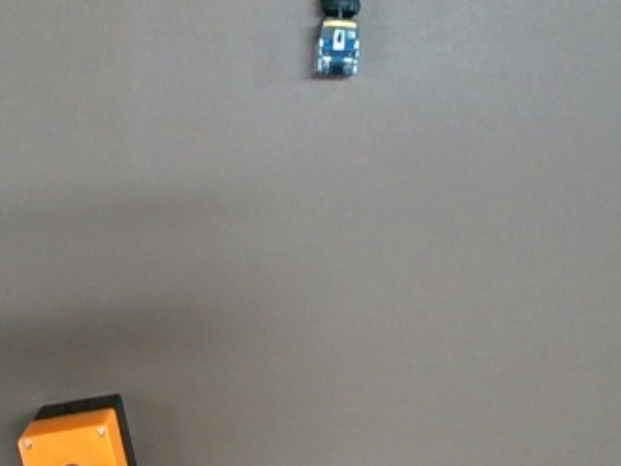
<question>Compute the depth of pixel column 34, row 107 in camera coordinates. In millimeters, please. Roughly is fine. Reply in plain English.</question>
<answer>Somewhere near 566 millimetres.</answer>
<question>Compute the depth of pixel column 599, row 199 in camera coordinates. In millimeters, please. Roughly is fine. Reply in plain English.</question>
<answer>Somewhere near 613 millimetres.</answer>
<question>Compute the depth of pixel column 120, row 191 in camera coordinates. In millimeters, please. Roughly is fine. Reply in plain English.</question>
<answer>Somewhere near 583 millimetres.</answer>
